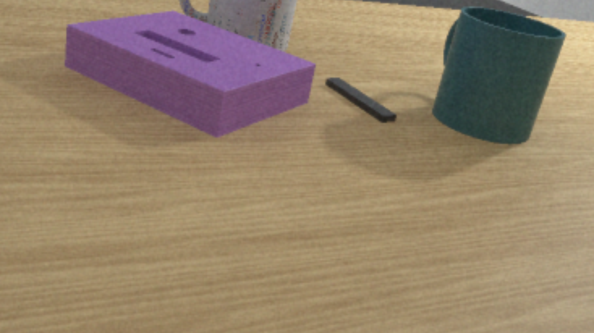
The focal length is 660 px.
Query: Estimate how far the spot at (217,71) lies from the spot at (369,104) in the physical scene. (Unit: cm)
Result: 14
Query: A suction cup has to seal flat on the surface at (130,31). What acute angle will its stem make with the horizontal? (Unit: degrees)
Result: 89
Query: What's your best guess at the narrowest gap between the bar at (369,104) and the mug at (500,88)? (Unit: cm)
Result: 4
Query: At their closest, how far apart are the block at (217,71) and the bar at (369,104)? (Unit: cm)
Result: 4
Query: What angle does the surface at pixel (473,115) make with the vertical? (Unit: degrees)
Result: 0
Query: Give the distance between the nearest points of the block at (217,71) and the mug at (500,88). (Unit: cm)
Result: 11
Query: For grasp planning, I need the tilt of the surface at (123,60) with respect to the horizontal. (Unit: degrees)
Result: 89
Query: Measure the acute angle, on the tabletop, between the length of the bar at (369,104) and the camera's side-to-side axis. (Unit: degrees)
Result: 58
